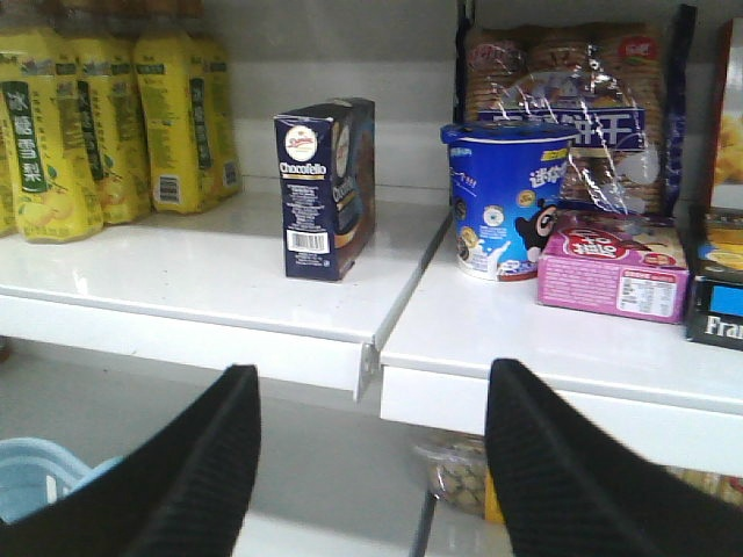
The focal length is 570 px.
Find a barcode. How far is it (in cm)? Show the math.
Pixel: (305, 243)
Edges: (286, 241), (327, 243)
Apparent size = sqrt((327 - 286)**2 + (243 - 241)**2) = 41 px
Real size ~ 3.1 cm
Distance from the camera = focal length * real size / apparent size = 570 * 3.1 / 41 = 43.1 cm
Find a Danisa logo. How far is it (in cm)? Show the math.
Pixel: (300, 142)
Edges: (300, 125), (300, 160)
Apparent size = 160 - 125 = 35 px
Real size ~ 2.3 cm
Distance from the camera = focal length * real size / apparent size = 570 * 2.3 / 35 = 37.5 cm
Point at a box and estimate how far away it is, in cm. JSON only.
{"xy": [612, 263], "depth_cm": 36.0}
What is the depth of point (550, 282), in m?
0.376
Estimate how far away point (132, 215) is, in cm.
57.4
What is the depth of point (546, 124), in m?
0.432
